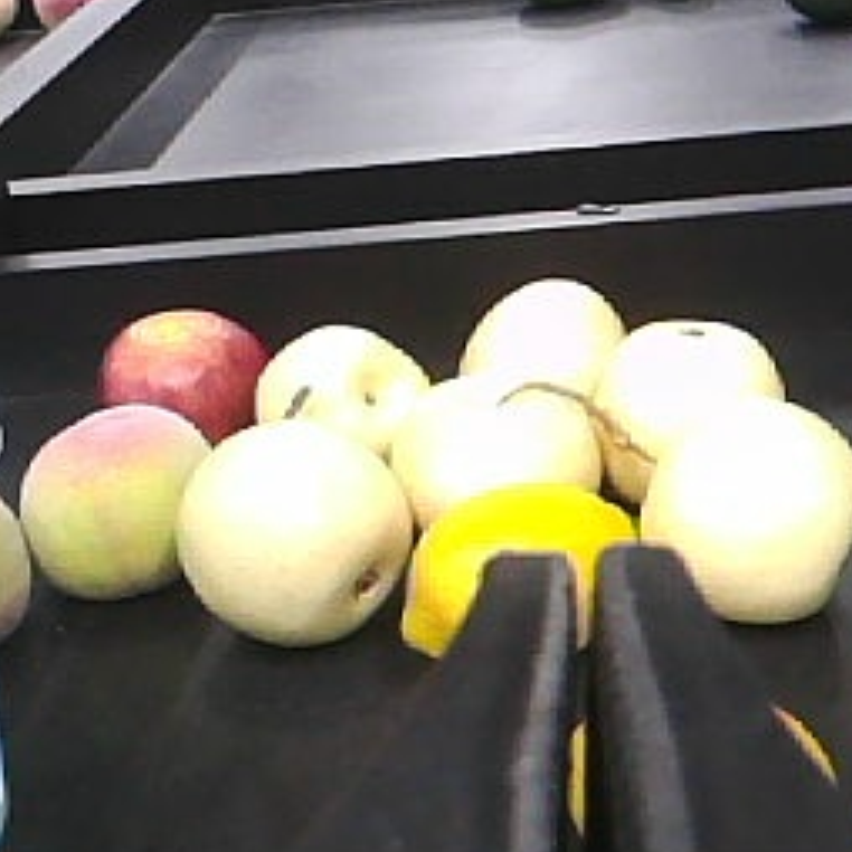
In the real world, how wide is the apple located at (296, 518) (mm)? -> ~82 mm.
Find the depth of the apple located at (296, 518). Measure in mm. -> ~599 mm.
